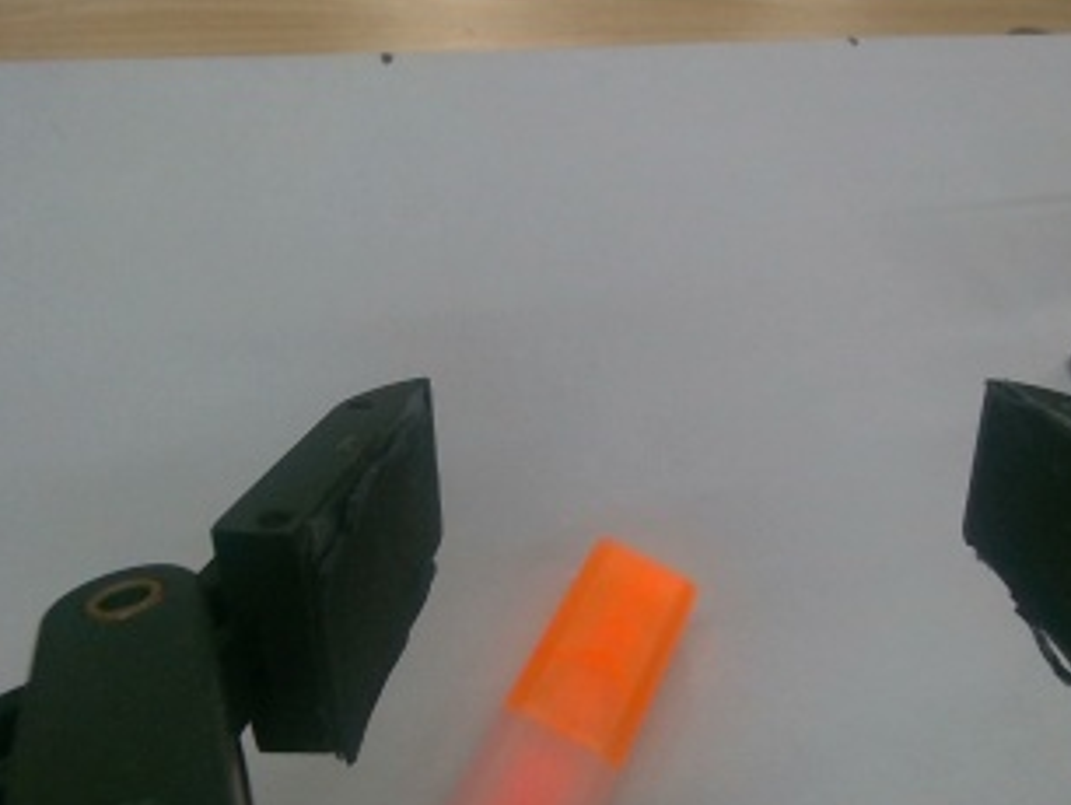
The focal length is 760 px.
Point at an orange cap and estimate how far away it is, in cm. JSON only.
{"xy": [593, 673], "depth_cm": 14.2}
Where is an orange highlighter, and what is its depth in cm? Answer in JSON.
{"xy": [551, 757], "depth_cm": 13.3}
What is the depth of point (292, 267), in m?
0.208
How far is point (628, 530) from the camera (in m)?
0.179
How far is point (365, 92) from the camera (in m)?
0.258
